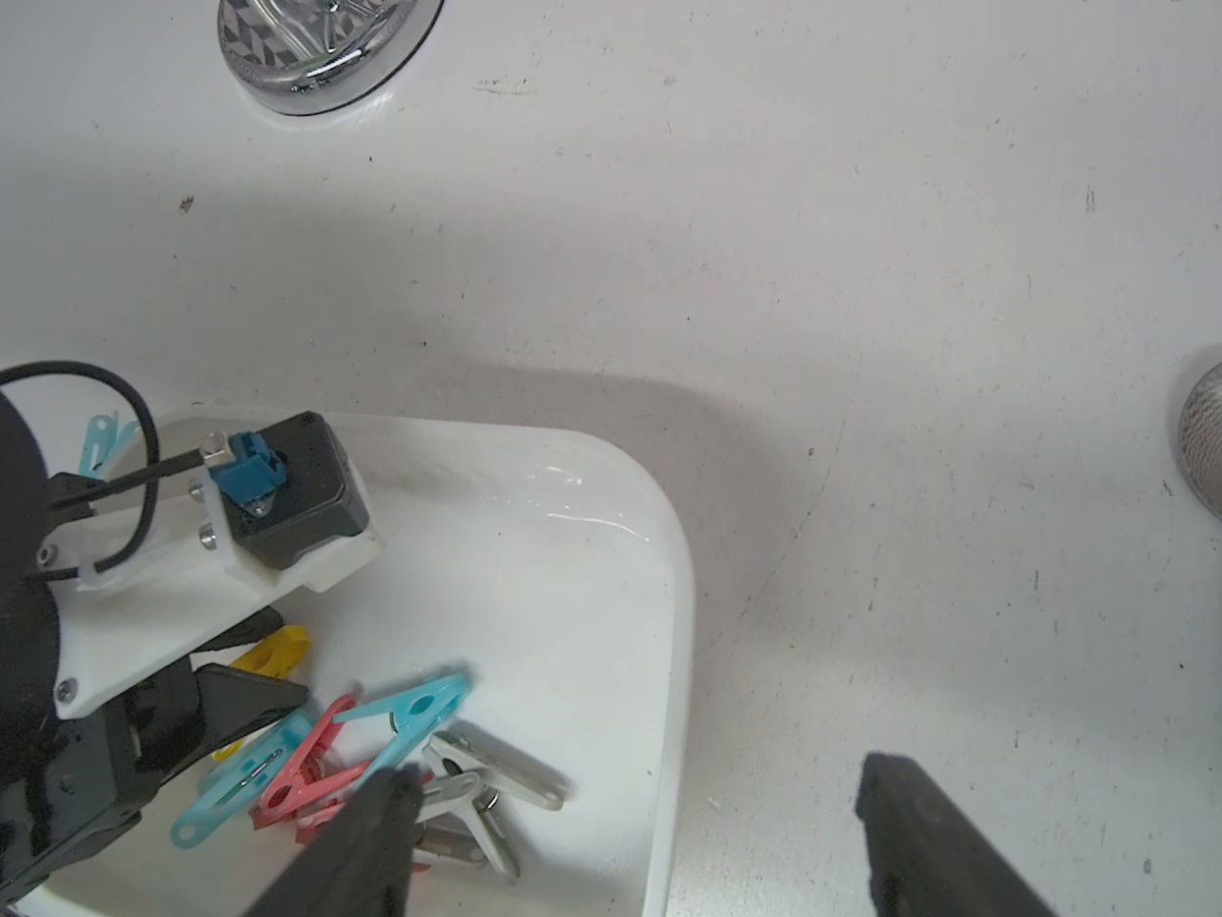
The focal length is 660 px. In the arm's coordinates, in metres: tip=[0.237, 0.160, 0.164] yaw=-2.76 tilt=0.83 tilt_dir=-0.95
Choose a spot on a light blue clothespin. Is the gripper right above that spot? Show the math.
Light blue clothespin: at (245, 773)
Where the gripper would land: (700, 703)
Error right in the picture ≈ -0.182 m
Error up in the picture ≈ -0.029 m
Picture right, in the arm's axes = (cos(yaw), sin(yaw)) = (cos(-2.76), sin(-2.76)) = (-0.928, -0.372)
Picture up, in the arm's axes = (-sin(yaw), cos(yaw)) = (0.372, -0.928)
Move = error right × picture right + error up × picture up = -0.182 × (-0.928, -0.372) + (-0.029) × (0.372, -0.928) = (0.158, 0.095) m
Target = tip + move = (0.237, 0.160) + (0.158, 0.095) = (0.395, 0.255) m
Distance to move = √(0.158² + 0.095²) = 0.184 m
Lined up (within 0.02 m)? 0.184 ≥ 0.02, so no
